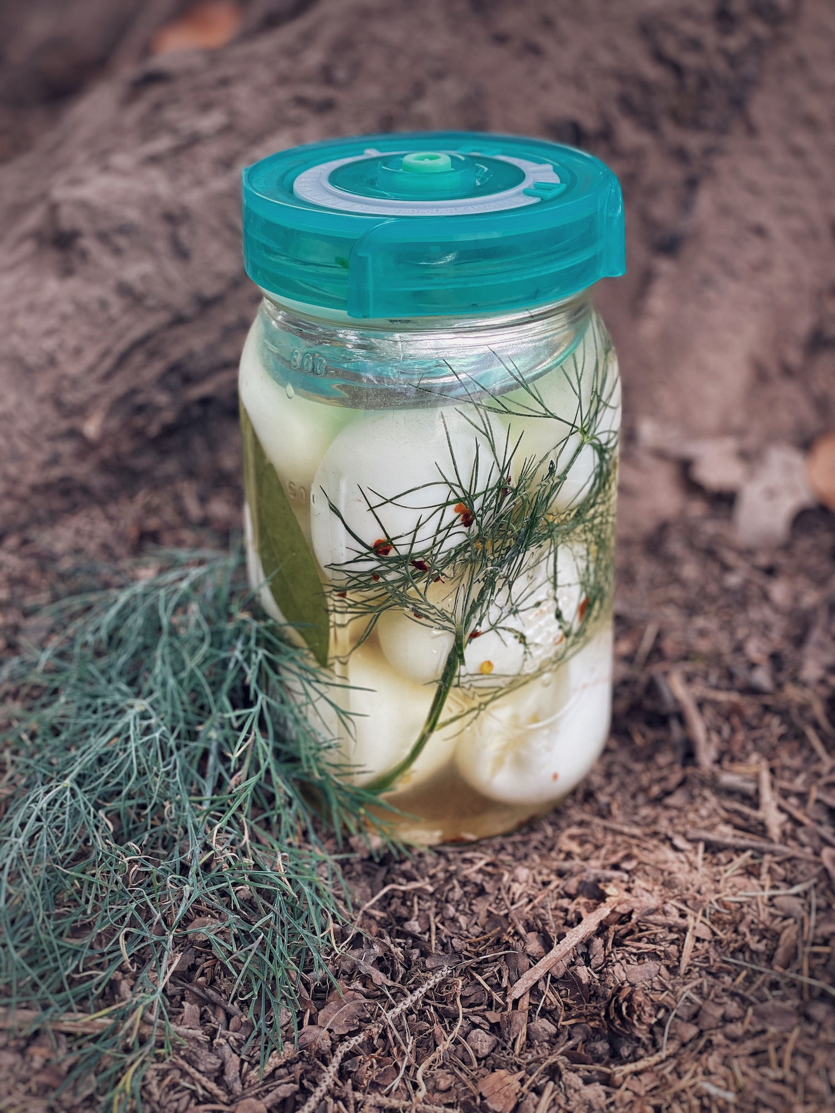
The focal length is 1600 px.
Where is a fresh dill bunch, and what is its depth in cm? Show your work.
Pixel: (492, 533)
Endpoints: (368, 787), (609, 339)
Size in the image = sqrt((609 - 368)**2 + (787 - 339)**2) = 509 px
Actual size ~ 12.7 cm
Depth = focal length * actual size / size in the image = 1600 * 12.7 / 509 = 39.9 cm
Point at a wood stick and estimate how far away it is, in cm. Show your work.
Pixel: (746, 843)
Endpoints: (684, 832), (816, 856)
Size in the image = sqrt((816 - 684)**2 + (856 - 832)**2) = 134 px
Actual size ~ 3.6 cm
Depth = focal length * actual size / size in the image = 1600 * 3.6 / 134 = 43.0 cm
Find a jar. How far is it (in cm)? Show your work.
Pixel: (434, 461)
Endpoints: (412, 138), (462, 839)
Size in the image = sqrt((462 - 412)**2 + (839 - 138)**2) = 703 px
Actual size ~ 17.4 cm
Depth = focal length * actual size / size in the image = 1600 * 17.4 / 703 = 39.6 cm
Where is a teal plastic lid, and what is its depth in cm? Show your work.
Pixel: (431, 225)
Endpoints: (244, 225), (621, 221)
Size in the image = sqrt((621 - 244)**2 + (225 - 221)**2) = 377 px
Actual size ~ 8.9 cm
Depth = focal length * actual size / size in the image = 1600 * 8.9 / 377 = 37.8 cm
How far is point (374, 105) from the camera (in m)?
0.58
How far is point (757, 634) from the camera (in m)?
0.53
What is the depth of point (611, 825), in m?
0.45
